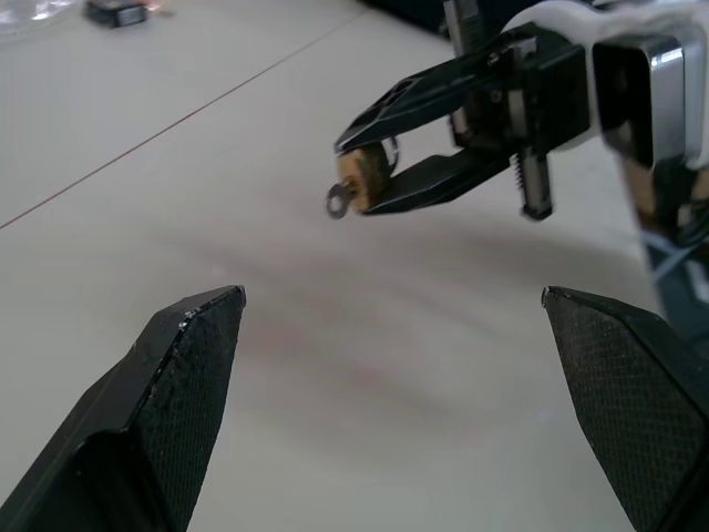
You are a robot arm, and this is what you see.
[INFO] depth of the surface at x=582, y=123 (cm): 17.0
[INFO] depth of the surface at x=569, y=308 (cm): 8.7
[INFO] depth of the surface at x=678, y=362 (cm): 6.4
